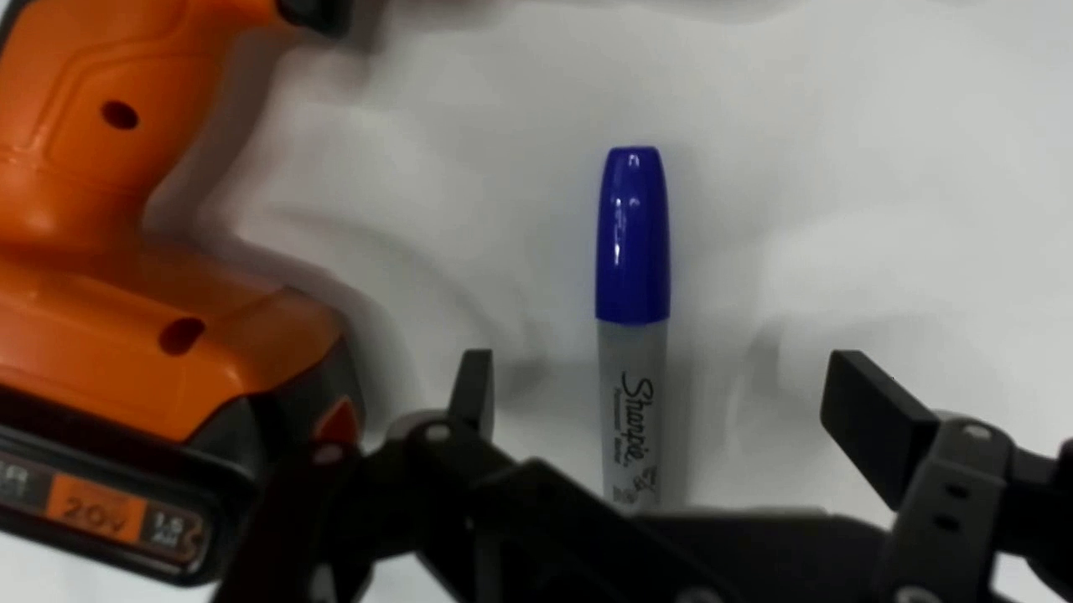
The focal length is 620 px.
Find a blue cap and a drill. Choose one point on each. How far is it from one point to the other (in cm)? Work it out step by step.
Blue cap: pixel (634, 227), depth ~ 16.1 cm
Drill: pixel (177, 365), depth ~ 13.2 cm
Offset in the image plane ~ 10.8 cm
Depth offset = 16.1 - 13.2 = 2.9 cm
Total distance = sqrt(offset in the image plane**2 + depth offset**2) = sqrt(10.8**2 + 2.9**2) = 11.2 cm
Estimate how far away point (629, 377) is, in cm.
17.5
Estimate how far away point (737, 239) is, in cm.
18.0
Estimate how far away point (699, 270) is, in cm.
18.3
